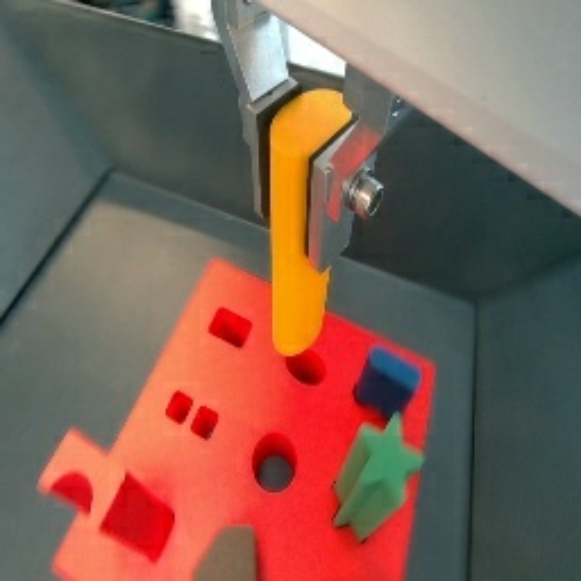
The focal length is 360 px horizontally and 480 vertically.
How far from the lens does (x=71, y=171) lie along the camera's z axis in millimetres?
461

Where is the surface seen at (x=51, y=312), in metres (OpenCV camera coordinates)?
(-0.261, 0.018, 0.393)

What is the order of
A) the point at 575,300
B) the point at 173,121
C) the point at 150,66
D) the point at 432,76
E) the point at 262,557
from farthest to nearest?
the point at 173,121, the point at 150,66, the point at 575,300, the point at 262,557, the point at 432,76

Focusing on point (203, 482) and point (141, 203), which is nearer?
point (203, 482)

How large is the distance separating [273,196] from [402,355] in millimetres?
232

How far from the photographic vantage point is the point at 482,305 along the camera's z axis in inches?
15.82

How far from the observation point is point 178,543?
0.834 feet

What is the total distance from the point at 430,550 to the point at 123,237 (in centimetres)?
41.6

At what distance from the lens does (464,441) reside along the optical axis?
34.1 cm

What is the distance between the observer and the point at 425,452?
0.34 meters

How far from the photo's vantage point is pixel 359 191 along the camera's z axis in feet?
0.38

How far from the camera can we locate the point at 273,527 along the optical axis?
0.854 feet

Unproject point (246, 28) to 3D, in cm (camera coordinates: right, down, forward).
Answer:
(-1.3, -6.8, 12.1)

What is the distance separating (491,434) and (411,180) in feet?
0.66

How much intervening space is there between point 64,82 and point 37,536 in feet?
1.29

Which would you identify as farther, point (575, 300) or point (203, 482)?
point (575, 300)

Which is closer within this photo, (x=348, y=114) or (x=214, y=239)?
(x=348, y=114)

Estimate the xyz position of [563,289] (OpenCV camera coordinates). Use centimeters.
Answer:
(26.9, -0.1, 33.6)

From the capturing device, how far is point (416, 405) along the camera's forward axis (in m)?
0.30

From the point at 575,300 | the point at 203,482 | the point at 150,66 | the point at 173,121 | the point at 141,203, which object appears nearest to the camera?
the point at 203,482

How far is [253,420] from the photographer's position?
0.968 feet

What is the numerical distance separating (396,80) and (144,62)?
0.40 m

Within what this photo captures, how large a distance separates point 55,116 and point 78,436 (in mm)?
399
